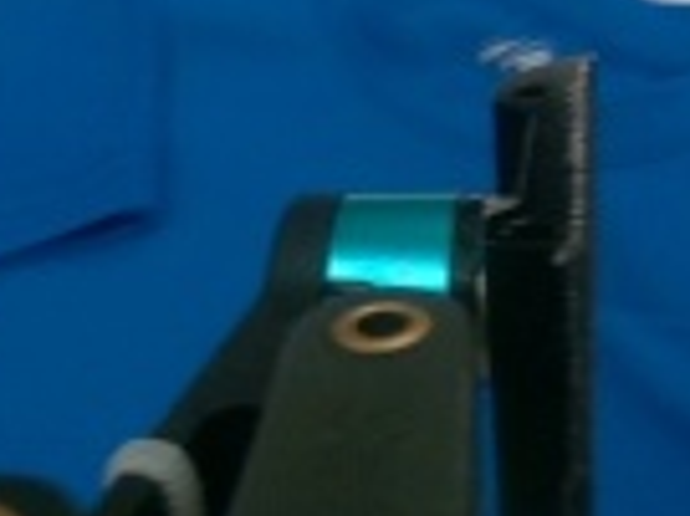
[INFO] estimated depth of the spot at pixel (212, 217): 25.2 centimetres
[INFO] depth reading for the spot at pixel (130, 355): 23.8 centimetres
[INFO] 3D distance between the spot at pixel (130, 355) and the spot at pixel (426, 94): 8.2 centimetres
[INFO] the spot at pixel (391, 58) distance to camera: 25.9 centimetres
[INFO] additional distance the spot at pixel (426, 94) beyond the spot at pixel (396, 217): 16.0 centimetres
